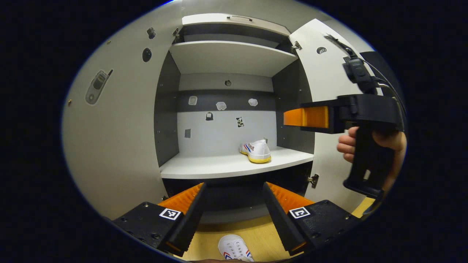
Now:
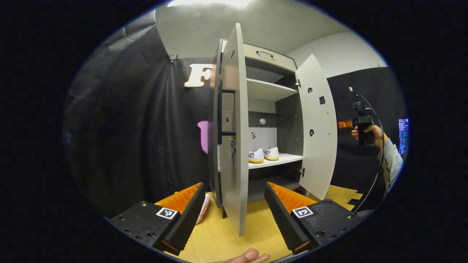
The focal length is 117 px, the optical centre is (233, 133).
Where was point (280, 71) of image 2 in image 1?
[267, 34]
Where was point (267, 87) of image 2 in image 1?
[250, 50]
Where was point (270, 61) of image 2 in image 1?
[248, 23]
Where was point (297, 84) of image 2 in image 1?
[295, 47]
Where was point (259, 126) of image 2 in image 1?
[248, 109]
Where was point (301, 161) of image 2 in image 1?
[311, 164]
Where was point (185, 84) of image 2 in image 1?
hidden
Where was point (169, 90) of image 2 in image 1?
hidden
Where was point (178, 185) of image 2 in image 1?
hidden
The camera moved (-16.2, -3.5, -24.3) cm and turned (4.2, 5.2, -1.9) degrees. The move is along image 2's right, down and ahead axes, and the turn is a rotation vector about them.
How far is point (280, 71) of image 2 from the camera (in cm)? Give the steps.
Match in image 1: (267, 34)
Lens distortion: too large to triangulate
Depth by eye ≈ 64.3 cm
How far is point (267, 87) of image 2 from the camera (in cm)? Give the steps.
Match in image 1: (250, 50)
Lens distortion: too large to triangulate
Depth by eye ≈ 60.6 cm
